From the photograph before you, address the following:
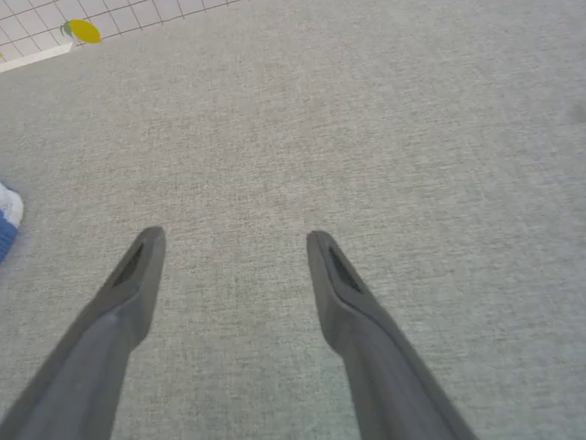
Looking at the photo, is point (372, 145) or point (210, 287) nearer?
point (210, 287)

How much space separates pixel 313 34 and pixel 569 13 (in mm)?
140

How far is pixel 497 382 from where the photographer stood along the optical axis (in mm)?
128

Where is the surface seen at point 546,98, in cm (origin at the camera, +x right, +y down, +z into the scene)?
(11.5, -5.6, 18.8)

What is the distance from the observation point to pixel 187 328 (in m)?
0.142

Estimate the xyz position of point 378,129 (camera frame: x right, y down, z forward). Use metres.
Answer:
(0.040, -0.044, 0.186)

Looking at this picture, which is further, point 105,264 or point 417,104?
point 417,104

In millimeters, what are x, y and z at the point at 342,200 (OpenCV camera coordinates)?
(21, -9, 166)

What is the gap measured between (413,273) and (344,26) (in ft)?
0.567

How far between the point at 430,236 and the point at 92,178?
169 mm

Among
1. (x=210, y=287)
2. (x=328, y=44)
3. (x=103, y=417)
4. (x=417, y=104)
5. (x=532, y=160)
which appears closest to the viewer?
(x=103, y=417)

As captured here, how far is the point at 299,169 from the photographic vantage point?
17.7cm

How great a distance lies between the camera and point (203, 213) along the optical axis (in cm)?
16.9

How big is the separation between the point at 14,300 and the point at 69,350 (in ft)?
0.418

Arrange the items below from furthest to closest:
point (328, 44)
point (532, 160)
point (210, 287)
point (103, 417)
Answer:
point (328, 44) → point (532, 160) → point (210, 287) → point (103, 417)

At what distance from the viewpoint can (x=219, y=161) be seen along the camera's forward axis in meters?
0.185

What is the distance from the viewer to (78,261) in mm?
162

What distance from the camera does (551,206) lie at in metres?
0.158

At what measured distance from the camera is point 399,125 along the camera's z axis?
0.610ft

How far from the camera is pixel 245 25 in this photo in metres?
0.264

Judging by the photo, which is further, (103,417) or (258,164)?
(258,164)

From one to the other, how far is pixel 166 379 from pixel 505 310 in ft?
0.397

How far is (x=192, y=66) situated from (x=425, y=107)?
14.8 centimetres
